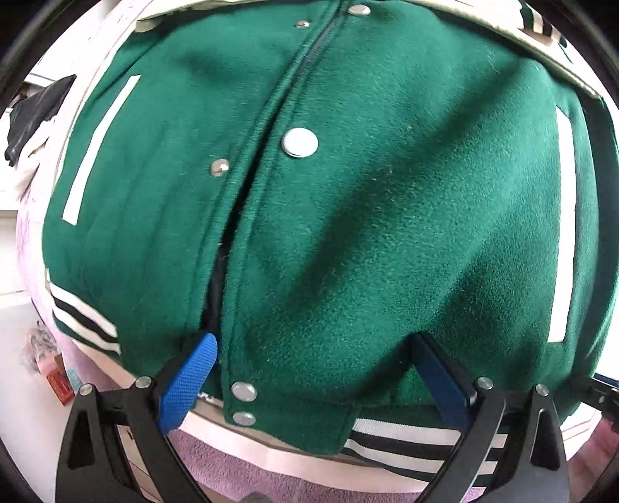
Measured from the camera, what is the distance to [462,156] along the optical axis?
7.9 centimetres

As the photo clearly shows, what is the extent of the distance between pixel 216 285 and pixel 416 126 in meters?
0.119

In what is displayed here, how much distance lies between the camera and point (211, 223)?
0.100 meters

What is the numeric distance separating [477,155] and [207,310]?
14.5cm

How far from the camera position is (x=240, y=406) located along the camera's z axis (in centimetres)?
10.6

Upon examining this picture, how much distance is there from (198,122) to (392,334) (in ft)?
0.490

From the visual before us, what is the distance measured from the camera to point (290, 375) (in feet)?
0.321

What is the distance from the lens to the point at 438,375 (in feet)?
0.239

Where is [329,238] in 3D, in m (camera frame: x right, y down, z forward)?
(0.007, -0.010, 0.094)

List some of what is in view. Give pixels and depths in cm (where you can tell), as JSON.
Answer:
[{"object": "green varsity jacket", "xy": [347, 216], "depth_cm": 9.2}, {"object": "small red box", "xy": [58, 383]}]

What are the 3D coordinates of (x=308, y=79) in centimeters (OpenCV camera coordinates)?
(-0.1, -8.6, 8.7)

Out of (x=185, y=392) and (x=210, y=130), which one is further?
(x=210, y=130)

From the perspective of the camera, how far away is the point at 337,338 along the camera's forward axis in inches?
3.69

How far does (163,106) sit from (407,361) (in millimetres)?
207

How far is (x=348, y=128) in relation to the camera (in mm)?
89

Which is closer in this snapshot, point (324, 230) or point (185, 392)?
point (185, 392)

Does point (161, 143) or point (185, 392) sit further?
point (161, 143)

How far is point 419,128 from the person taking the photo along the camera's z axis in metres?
0.087
